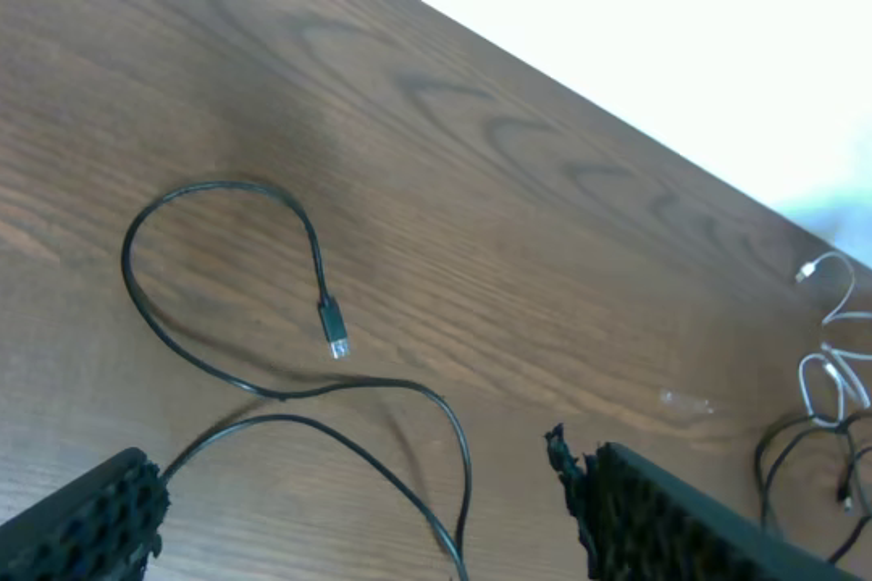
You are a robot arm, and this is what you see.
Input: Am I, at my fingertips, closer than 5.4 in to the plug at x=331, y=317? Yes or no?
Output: no
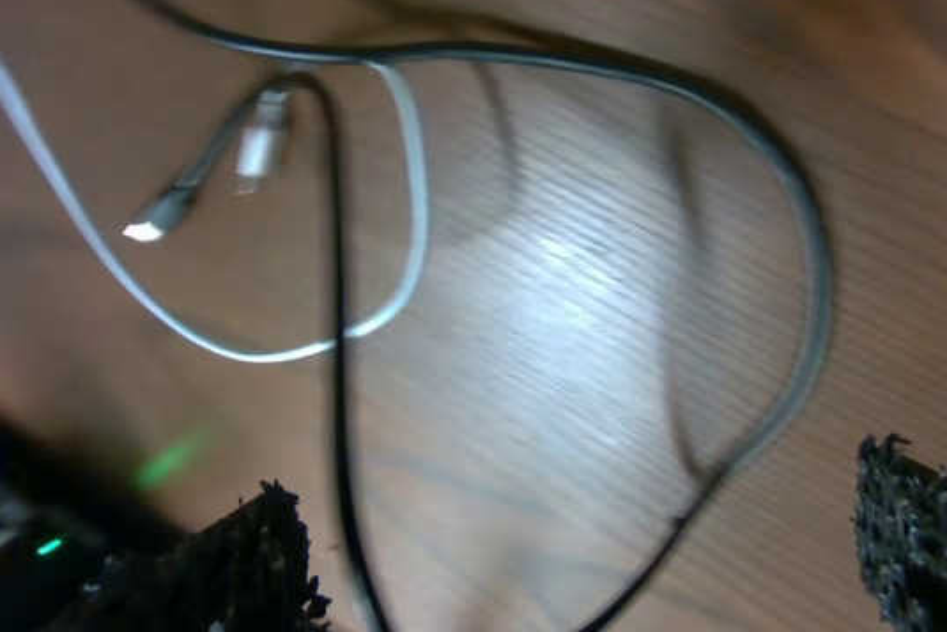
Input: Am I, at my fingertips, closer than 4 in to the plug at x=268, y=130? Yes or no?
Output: no
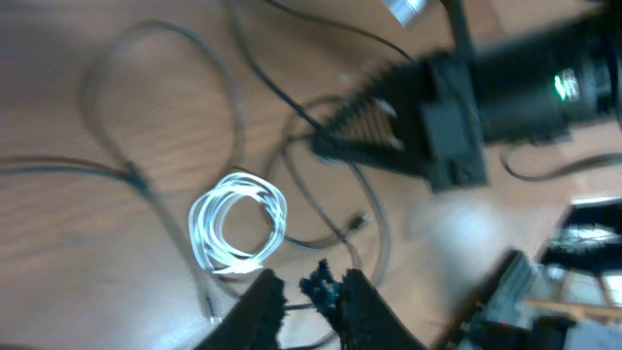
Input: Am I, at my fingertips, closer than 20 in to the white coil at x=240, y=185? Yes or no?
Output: yes
